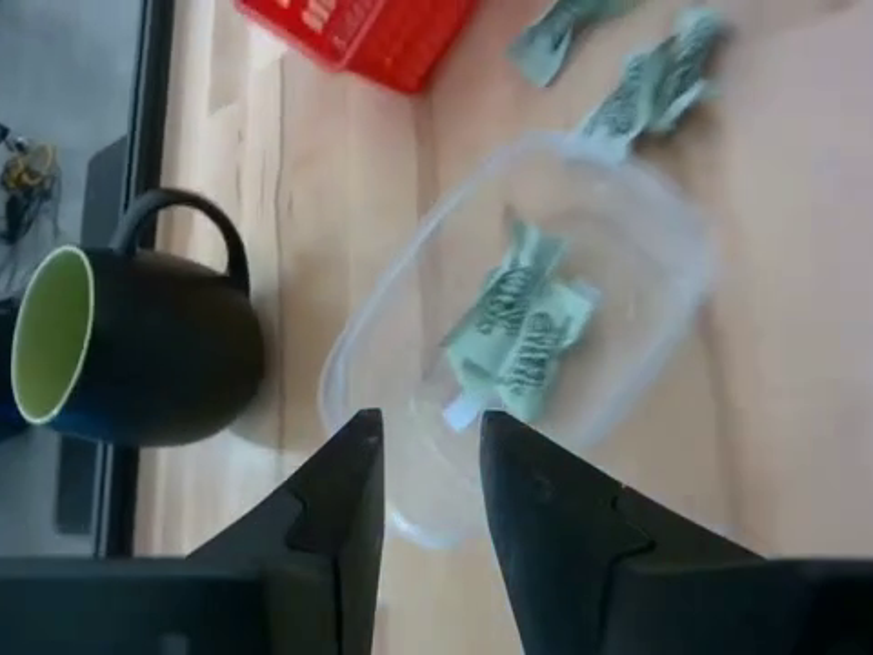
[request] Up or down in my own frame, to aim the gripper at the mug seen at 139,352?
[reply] Down.
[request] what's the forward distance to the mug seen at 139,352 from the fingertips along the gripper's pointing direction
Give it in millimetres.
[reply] 146 mm.
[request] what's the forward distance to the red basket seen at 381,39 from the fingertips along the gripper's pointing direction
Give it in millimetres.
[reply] 193 mm.
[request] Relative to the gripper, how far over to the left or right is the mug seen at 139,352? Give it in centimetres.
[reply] Left 12 cm.
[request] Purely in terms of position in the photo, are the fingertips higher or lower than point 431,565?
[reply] Higher.
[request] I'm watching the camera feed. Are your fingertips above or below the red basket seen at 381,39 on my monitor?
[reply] Below.
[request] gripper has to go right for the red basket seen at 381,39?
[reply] No.
